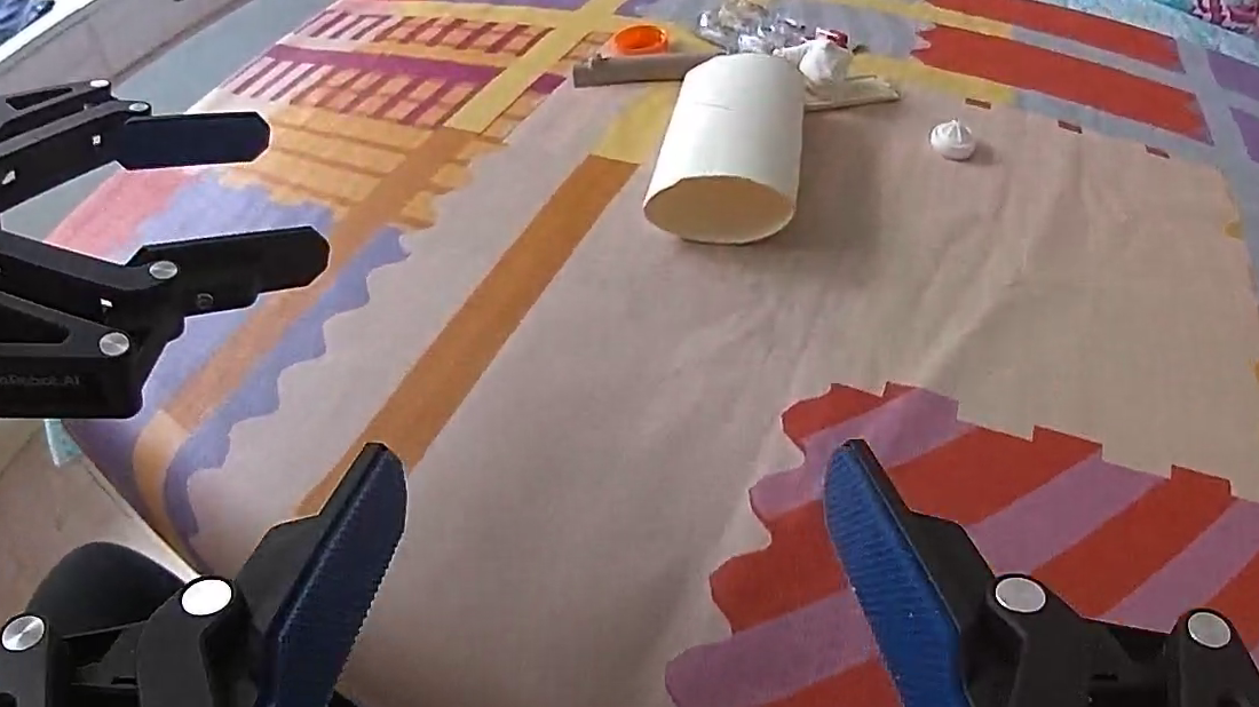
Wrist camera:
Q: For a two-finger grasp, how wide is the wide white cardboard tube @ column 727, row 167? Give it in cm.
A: ~5.4 cm.
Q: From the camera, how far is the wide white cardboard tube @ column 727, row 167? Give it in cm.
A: ~24.8 cm.
